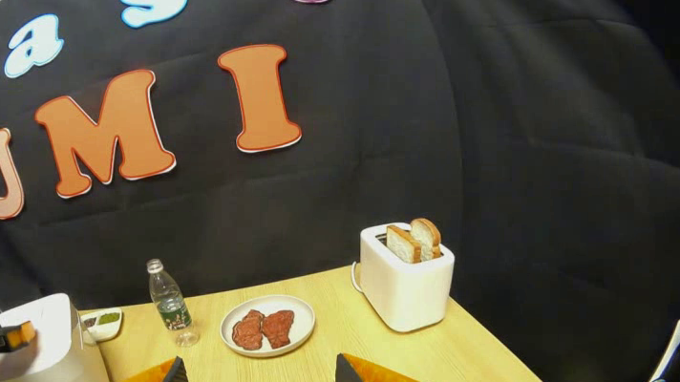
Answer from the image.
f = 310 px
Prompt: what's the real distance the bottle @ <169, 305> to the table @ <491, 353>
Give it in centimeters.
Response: 59.6

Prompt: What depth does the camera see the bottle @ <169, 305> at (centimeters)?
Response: 46.7

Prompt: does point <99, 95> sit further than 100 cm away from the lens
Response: no

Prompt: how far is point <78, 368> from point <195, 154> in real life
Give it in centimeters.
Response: 57.8

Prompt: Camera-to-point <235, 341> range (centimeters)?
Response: 49.0

